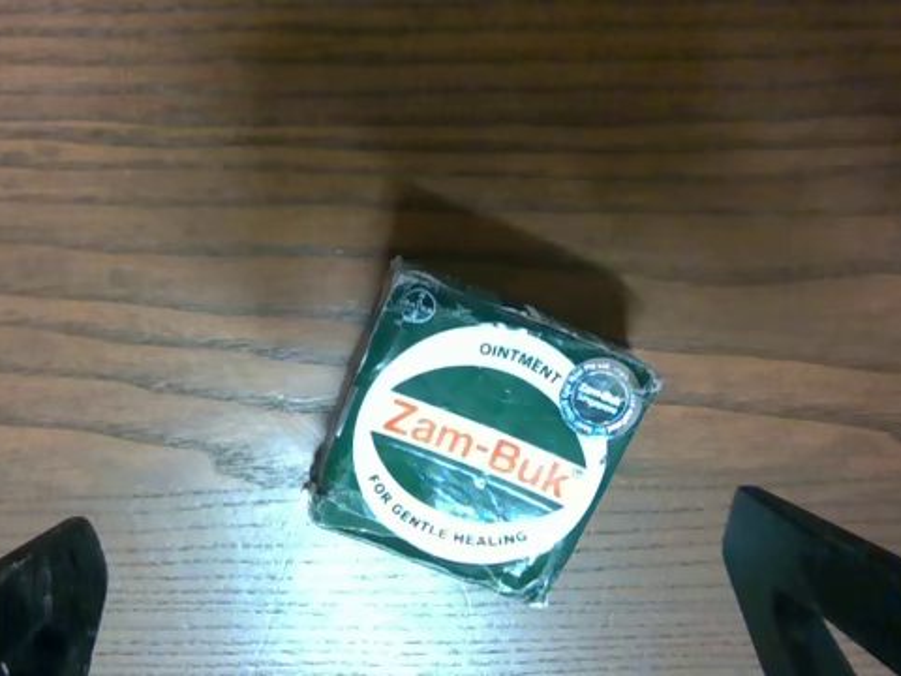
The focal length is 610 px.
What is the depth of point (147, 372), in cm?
15.9
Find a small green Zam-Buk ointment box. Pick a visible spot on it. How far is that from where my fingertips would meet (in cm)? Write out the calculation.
Where the fingertips would meet: pixel (397, 559), depth ~ 9.5 cm
Small green Zam-Buk ointment box: pixel (483, 453), depth ~ 13.6 cm
Ahead = object depth - fingertip depth = 13.6 - 9.5 = 4.1 cm
Right of the fingertips ~ 1.9 cm
Down from the fingertips ~ -0.9 cm
Straight-line distance = sqrt(ahead**2 + right**2 + down**2) = sqrt(4.1**2 + 1.9**2 + (-0.9)**2) = 4.6 cm
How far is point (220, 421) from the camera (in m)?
0.161
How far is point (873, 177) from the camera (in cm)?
14.5
